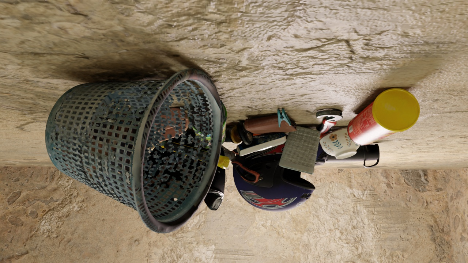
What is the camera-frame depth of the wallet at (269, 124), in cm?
79.3
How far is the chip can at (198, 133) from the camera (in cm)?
69.2
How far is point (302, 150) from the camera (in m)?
0.84
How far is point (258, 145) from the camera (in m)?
0.83
